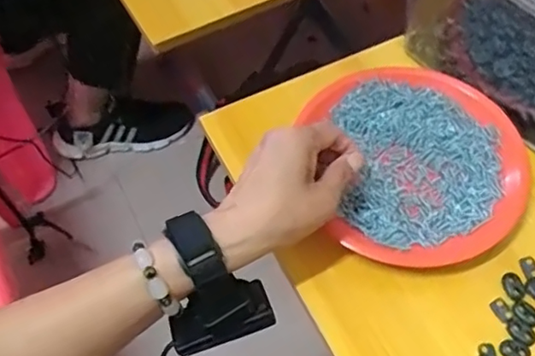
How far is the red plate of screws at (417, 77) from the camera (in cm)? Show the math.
Opposite edges: (295, 124), (513, 124)
Physical span ≈ 18.6 cm
Apparent span = 513 - 295 = 218 px
Focal length ≈ 580 px
Distance from the camera = focal length × physical span / apparent span = 580 × 18.6 / 218 = 49.5 cm
